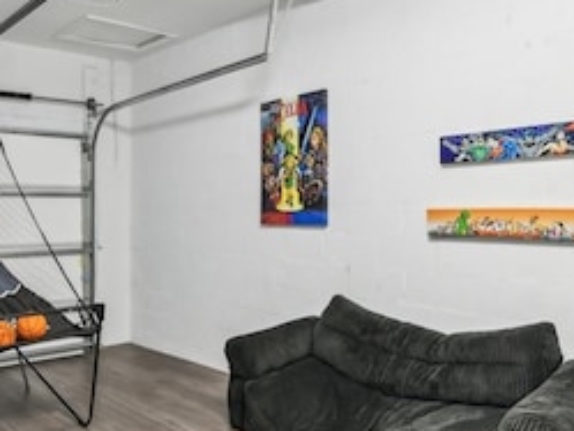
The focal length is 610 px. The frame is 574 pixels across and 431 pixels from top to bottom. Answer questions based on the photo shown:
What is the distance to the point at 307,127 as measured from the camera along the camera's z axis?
13.9 ft

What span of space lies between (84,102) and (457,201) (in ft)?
11.0

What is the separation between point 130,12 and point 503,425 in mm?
3544

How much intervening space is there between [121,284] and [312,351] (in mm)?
2517

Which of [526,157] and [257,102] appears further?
[257,102]

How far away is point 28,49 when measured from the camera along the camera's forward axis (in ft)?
16.1

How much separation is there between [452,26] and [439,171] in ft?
2.61

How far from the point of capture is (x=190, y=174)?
199 inches

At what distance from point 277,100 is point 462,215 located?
1.58 m

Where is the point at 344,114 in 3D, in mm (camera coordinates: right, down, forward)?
(326, -647, 4060)

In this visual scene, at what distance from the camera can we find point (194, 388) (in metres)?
4.24

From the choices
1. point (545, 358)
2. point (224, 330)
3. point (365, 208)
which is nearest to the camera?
point (545, 358)

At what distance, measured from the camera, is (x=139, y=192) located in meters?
5.55

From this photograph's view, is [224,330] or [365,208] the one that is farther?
[224,330]

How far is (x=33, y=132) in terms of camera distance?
193 inches

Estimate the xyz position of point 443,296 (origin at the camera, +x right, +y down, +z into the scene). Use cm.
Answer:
(83, 45, 362)

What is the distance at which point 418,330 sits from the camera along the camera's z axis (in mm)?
3535

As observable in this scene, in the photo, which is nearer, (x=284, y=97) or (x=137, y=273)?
(x=284, y=97)

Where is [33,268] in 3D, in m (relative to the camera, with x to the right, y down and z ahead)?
(-2.19, 0.46, 4.88)

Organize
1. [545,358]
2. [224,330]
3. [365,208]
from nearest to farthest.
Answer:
[545,358] → [365,208] → [224,330]

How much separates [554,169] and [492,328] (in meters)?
0.86

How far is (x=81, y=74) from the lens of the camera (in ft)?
17.3

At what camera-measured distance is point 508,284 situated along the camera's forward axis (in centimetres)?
339
